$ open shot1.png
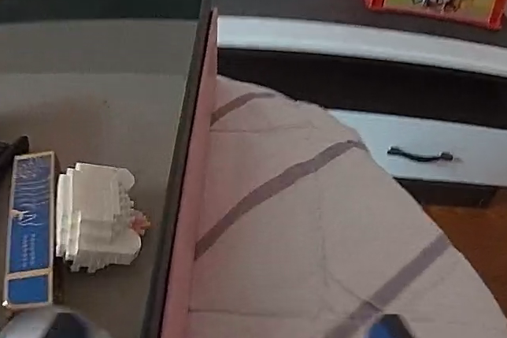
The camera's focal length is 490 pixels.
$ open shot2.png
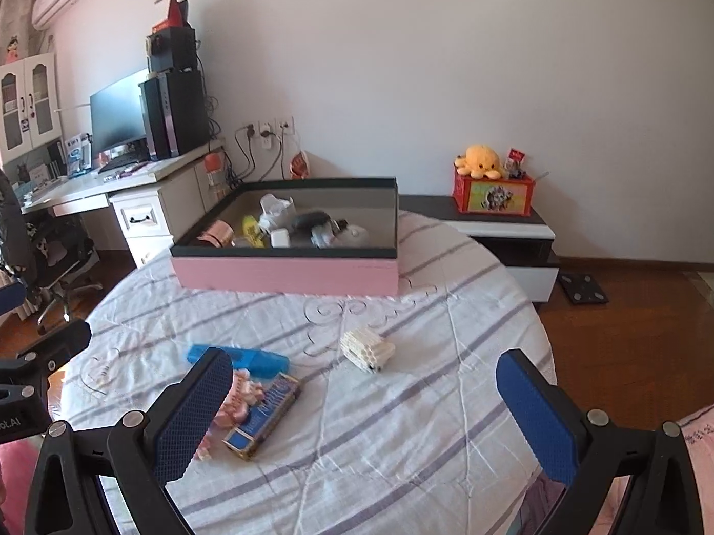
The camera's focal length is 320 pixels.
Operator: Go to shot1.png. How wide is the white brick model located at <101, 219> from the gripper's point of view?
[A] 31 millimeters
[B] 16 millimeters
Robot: [A]
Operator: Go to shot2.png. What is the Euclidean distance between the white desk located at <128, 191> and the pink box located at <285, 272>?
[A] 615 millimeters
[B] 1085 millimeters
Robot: [B]
